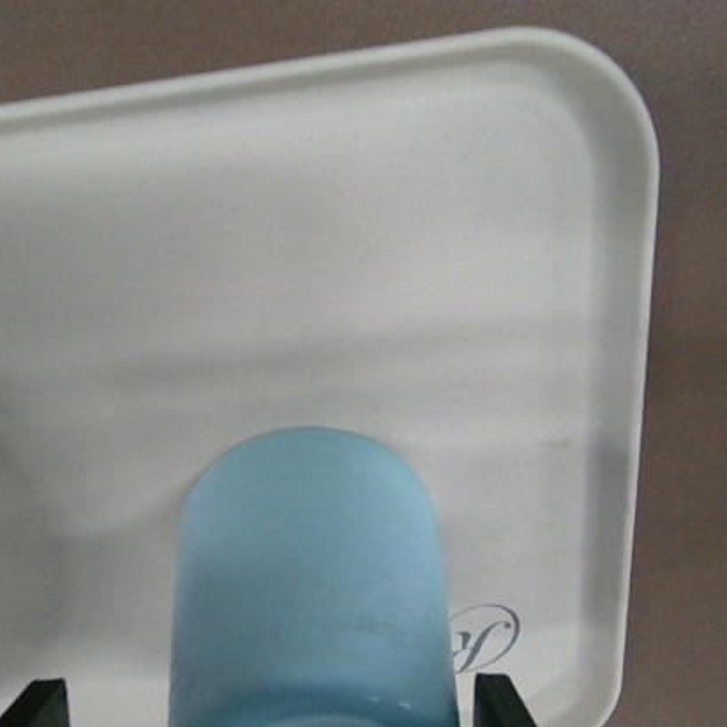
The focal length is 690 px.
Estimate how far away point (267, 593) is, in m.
0.13
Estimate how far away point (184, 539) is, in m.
0.18
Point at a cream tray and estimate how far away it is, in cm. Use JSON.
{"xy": [279, 232], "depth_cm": 16.2}
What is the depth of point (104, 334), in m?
0.17
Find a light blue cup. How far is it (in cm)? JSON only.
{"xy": [313, 618], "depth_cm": 12.7}
